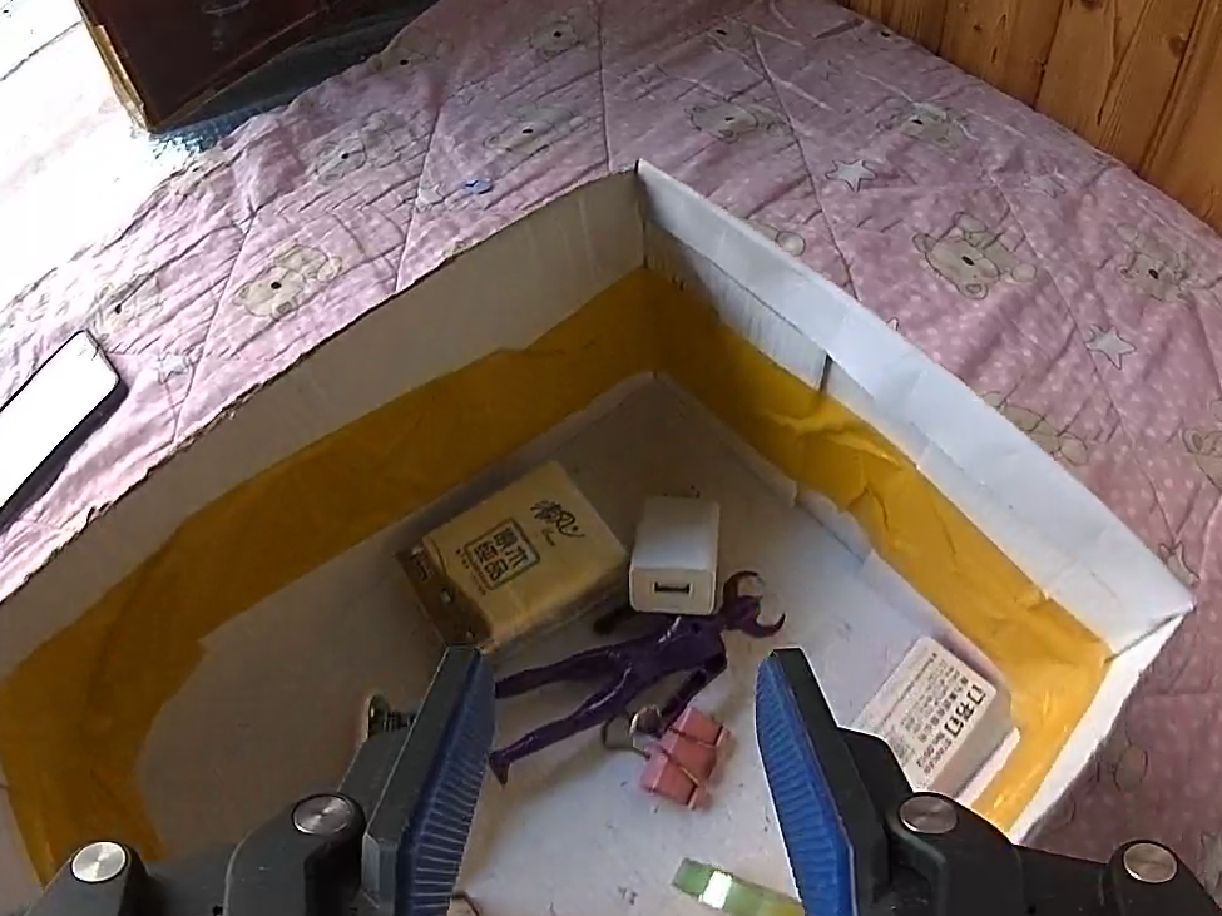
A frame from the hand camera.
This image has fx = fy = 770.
Edge to edge, how wide is the white charger?
Answer:
30 mm
which one is more distant the white charger or the phone
Answer:
the phone
